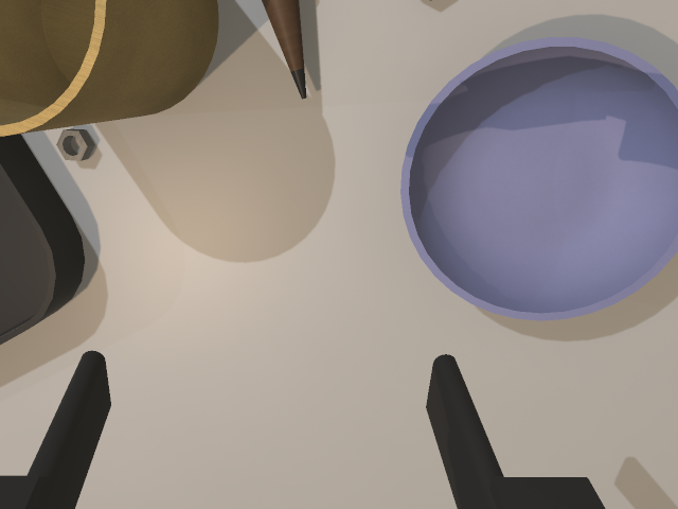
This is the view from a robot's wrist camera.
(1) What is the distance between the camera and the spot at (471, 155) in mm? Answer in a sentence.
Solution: The distance between the lens and the spot at (471, 155) is 244 mm.
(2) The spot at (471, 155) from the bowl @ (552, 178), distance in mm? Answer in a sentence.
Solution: A straight line from the spot at (471, 155) to the bowl @ (552, 178) would be 31 mm long.
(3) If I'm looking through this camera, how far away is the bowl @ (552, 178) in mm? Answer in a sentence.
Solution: From the lens, the bowl @ (552, 178) is about 242 mm away.
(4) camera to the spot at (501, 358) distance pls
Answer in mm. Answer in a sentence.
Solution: In this image, the depth of the spot at (501, 358) is roughly 269 mm.
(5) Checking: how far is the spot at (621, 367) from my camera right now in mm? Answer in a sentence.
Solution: From where the picture was taken, the spot at (621, 367) is about 262 mm away.
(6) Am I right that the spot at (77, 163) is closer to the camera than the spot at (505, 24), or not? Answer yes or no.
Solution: no
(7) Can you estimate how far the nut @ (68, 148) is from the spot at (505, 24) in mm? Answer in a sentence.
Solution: The spot at (505, 24) and the nut @ (68, 148) sit about 186 mm from each other.
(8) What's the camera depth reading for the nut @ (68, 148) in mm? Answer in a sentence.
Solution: The nut @ (68, 148) lies at roughly 267 mm from the camera.
